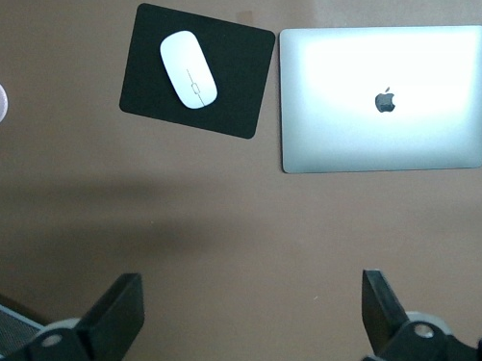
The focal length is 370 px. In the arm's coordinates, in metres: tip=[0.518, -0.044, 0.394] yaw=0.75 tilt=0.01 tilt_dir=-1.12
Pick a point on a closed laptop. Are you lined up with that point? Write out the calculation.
Closed laptop: pixel (382, 97)
Where the gripper would land: (272, 154)
Offset right in the picture ≈ 0.163 m
Offset up in the picture ≈ 0.079 m
Picture right, in the arm's axes = (cos(yaw), sin(yaw)) = (cos(0.75), sin(0.75)) = (0.732, 0.682)
Picture up, in the arm's axes = (-sin(yaw), cos(yaw)) = (-0.682, 0.732)
Move = offset right · picture right + offset up · picture up = 0.163 · (0.732, 0.682) + 0.079 · (-0.682, 0.732) = (0.065, 0.169) m
Target = tip + move = (0.518, -0.044) + (0.065, 0.169) = (0.583, 0.125) m
Length of the move = √(0.065² + 0.169²) = 0.181 m
Lined up (within 0.02 m)? 0.181 ≥ 0.02, so no
